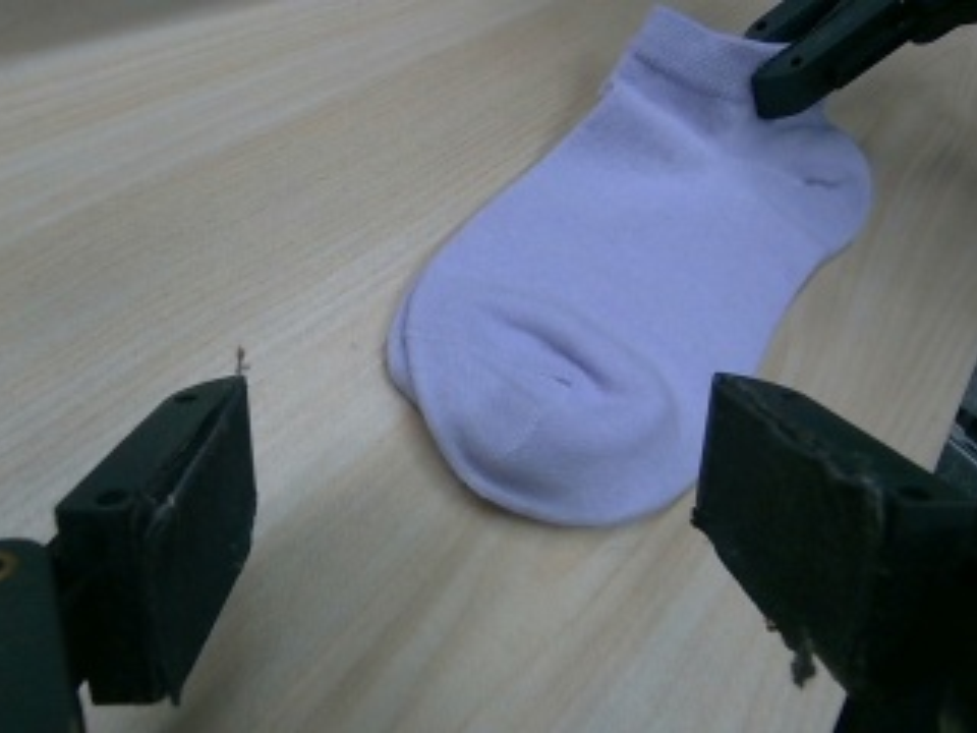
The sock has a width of 8.5 centimeters.
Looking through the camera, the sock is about 18.0 centimeters away.
